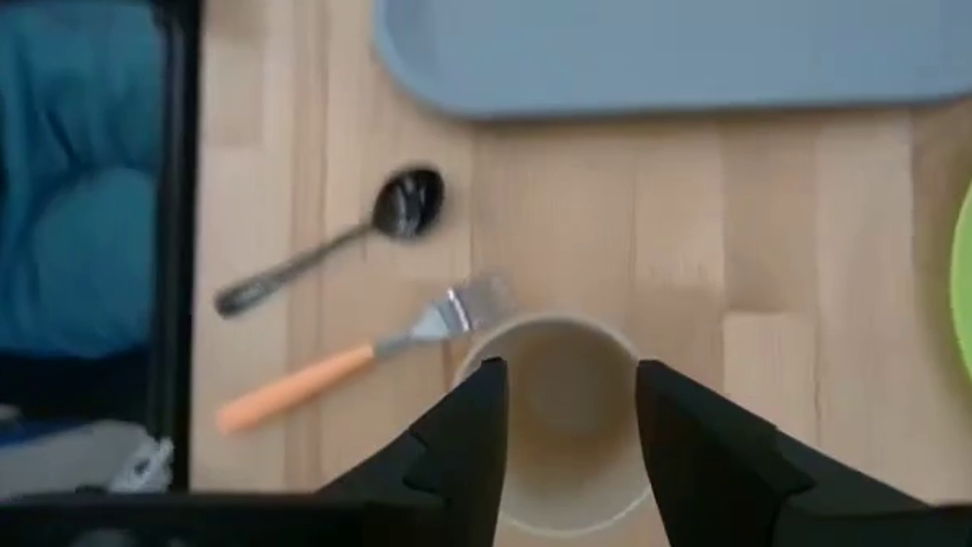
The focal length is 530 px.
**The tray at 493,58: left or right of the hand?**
left

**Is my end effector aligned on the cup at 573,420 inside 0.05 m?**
No

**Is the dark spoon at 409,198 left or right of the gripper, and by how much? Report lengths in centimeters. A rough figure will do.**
7 cm left to line up with the dark spoon at 409,198.

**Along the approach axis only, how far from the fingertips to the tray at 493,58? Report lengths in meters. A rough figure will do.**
About 0.22 m.

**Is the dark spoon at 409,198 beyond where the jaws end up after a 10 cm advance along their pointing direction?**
Yes

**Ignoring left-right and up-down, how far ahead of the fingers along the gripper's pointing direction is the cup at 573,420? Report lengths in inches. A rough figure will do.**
It's 5 in.

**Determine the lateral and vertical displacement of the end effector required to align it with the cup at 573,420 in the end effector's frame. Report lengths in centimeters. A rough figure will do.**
In the gripper's frame, pointing the fingers straight at the cup at 573,420 calls for a shift of 2 cm right and 10 cm down.

